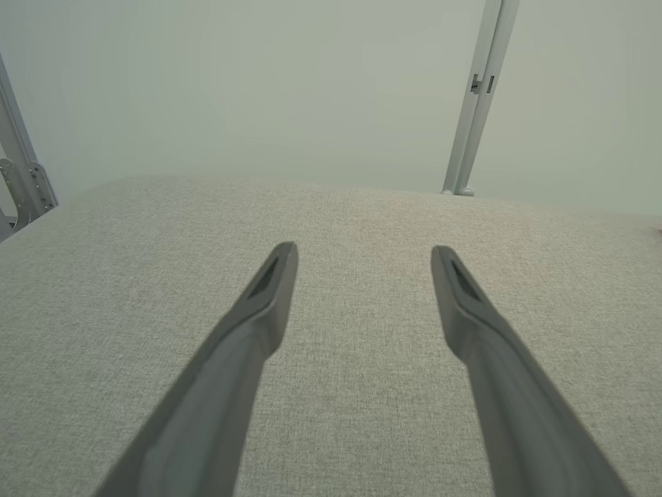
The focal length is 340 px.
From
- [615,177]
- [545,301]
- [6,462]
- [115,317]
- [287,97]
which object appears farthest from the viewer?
[615,177]

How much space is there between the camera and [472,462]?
0.180m

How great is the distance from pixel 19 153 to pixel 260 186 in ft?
2.271

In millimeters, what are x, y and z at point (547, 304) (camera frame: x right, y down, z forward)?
(183, 47, 272)

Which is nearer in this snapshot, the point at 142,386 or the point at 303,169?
the point at 142,386

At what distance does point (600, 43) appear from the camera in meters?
0.607

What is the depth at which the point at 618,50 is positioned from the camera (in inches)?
24.05

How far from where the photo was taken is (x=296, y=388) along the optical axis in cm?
21.1

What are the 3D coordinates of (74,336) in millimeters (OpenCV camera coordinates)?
(-175, 60, 238)

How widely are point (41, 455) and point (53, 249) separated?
20.6 cm

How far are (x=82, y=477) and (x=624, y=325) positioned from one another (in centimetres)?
37.8

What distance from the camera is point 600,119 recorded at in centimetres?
68.7

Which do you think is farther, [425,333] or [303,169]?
[303,169]

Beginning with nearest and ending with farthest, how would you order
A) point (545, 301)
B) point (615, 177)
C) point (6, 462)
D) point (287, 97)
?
1. point (6, 462)
2. point (545, 301)
3. point (287, 97)
4. point (615, 177)

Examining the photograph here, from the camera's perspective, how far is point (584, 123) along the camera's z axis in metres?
0.693

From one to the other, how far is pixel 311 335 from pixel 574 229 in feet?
1.173

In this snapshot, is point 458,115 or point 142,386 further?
point 458,115

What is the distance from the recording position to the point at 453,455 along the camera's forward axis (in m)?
0.183

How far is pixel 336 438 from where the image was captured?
190 millimetres

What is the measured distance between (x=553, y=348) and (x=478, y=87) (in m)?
0.606

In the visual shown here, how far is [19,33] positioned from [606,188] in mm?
1317

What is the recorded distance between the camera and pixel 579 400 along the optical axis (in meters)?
0.206

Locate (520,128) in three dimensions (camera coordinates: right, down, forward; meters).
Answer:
(0.421, -0.267, 0.708)
